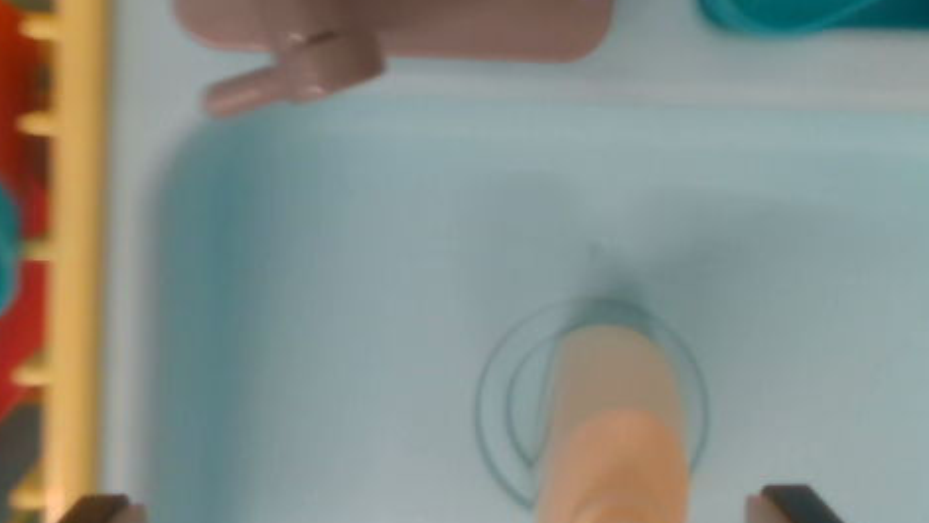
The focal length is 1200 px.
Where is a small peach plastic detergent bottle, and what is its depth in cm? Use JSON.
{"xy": [612, 508], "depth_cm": 21.9}
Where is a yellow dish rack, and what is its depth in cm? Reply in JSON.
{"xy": [64, 375], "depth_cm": 24.0}
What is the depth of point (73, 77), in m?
0.235
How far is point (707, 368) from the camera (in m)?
0.309
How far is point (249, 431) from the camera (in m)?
0.308
